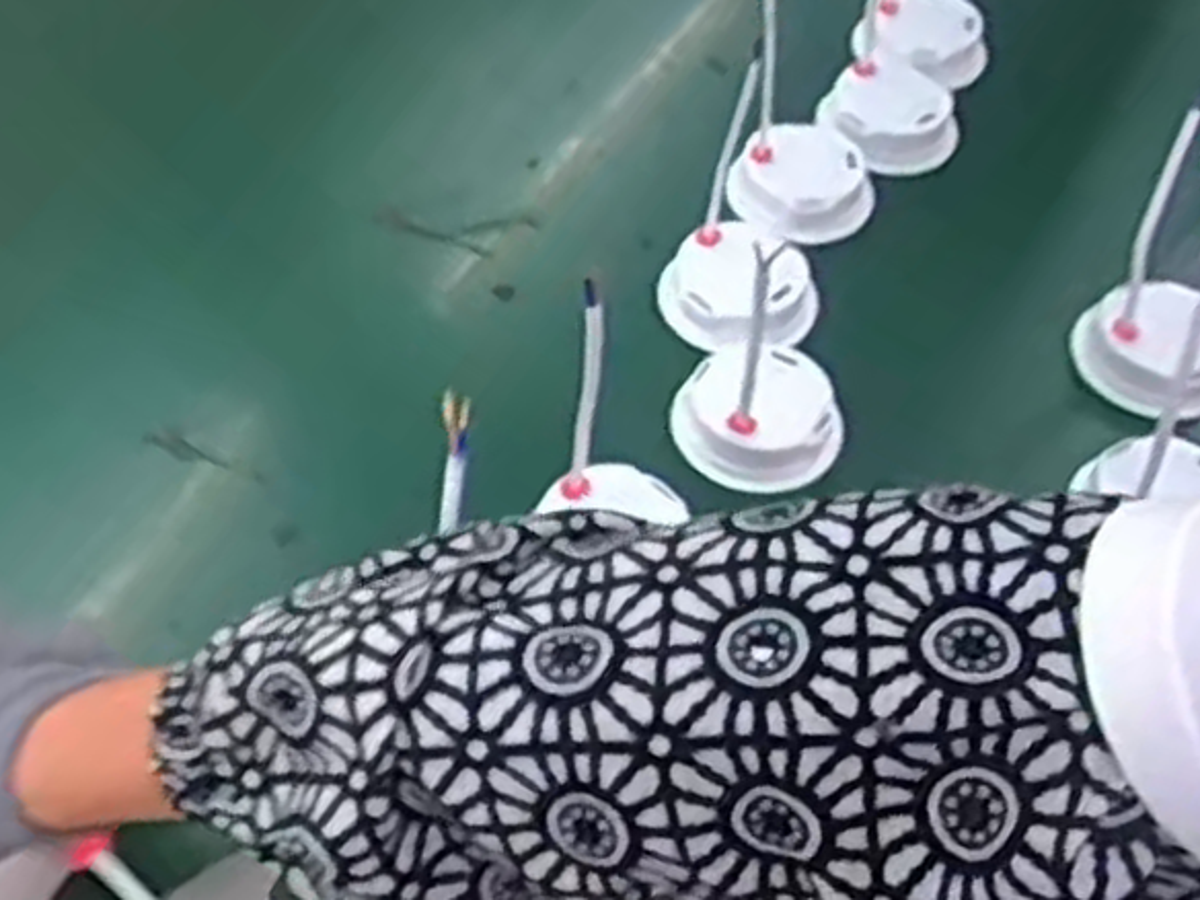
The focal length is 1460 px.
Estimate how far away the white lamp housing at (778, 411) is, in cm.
62.8
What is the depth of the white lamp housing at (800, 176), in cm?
72.9
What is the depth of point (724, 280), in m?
0.668
